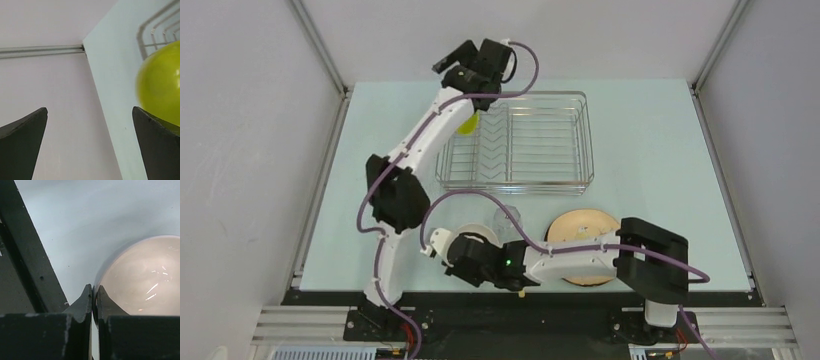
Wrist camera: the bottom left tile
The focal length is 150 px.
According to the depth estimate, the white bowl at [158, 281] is 166 millimeters from the camera.
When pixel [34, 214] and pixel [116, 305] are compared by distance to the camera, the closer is pixel [116, 305].
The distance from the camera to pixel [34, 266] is 195 millimeters.
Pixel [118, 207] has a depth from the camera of 188 millimeters.
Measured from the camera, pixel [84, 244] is 190 millimeters away.
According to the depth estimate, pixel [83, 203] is 185 millimeters from the camera.
